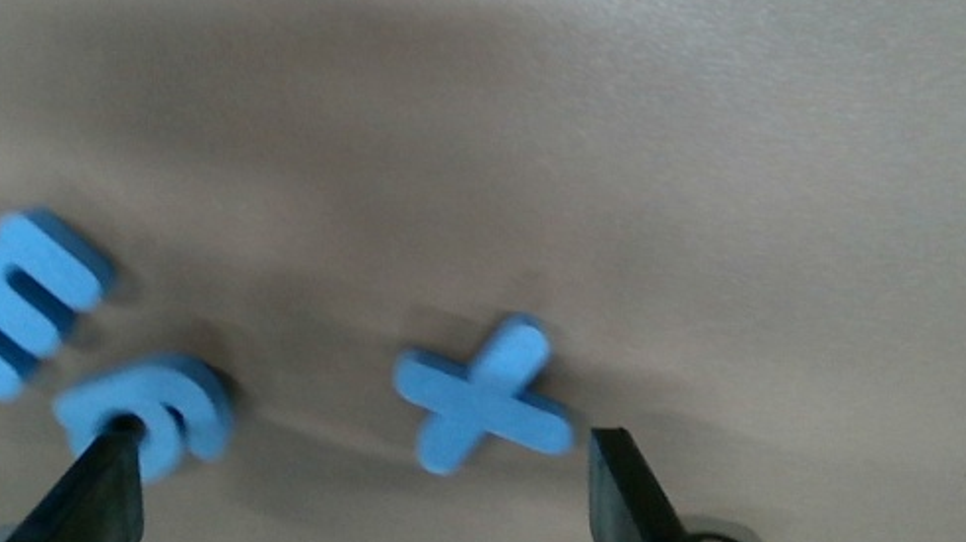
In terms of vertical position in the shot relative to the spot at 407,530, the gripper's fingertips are further up.
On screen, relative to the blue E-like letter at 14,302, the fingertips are lower.
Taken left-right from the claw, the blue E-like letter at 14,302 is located 71 millimetres to the left.
